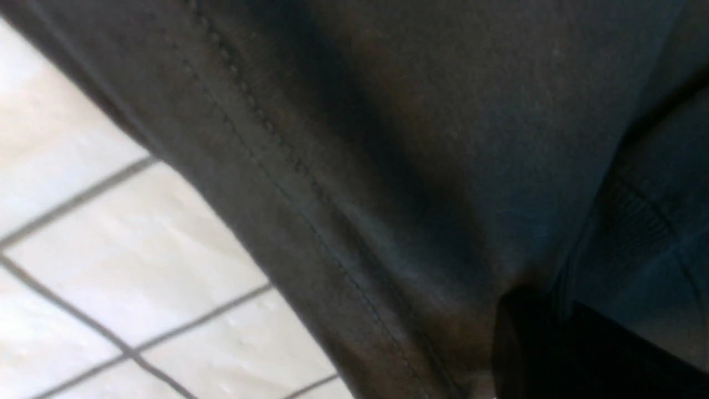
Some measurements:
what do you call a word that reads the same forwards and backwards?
It's called a palindrome, like "level".
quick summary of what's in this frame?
A blurry close-up of dark fabric with lines of stitching, held over a pale tiled surface with grey grout lines, with a black shape at the bottom edge.
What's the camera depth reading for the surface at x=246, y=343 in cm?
Approx. 12.8 cm.
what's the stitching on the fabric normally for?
Holding folded or joined fabric together.
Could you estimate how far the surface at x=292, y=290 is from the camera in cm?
Approx. 11.1 cm.
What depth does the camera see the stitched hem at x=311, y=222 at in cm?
Approx. 10.0 cm.
